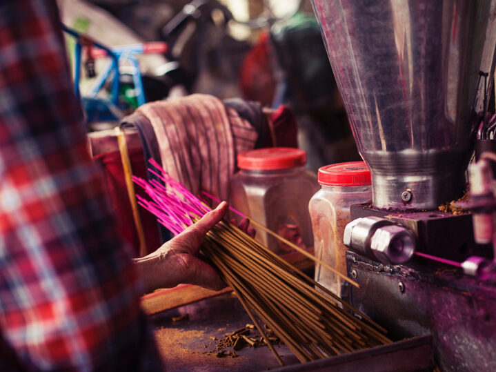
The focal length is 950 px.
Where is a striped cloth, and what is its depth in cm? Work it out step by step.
Pixel: (199, 141)
Opposite edges: (152, 102), (233, 173)
Apparent size = sqrt((233 - 152)^2 + (173 - 102)^2) = 108 px
Actual size: about 19.2 cm
Distance = focal length * actual size / apparent size = 950 * 19.2 / 108 = 168.9 cm
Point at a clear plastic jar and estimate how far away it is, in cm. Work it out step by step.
Pixel: (335, 217)
Opposite edges: (324, 286), (345, 163)
Apparent size = sqrt((345 - 324)^2 + (286 - 163)^2) = 125 px
Actual size: about 17.4 cm
Distance = focal length * actual size / apparent size = 950 * 17.4 / 125 = 132.2 cm
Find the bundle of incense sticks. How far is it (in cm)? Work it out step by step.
Pixel: (266, 281)
Opposite edges: (133, 177), (359, 349)
Apparent size = sqrt((359 - 133)^2 + (349 - 177)^2) = 284 px
Actual size: about 35.8 cm
Distance = focal length * actual size / apparent size = 950 * 35.8 / 284 = 119.8 cm
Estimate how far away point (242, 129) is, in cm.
176.3
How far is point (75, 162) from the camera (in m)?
0.84
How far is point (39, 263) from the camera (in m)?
0.83
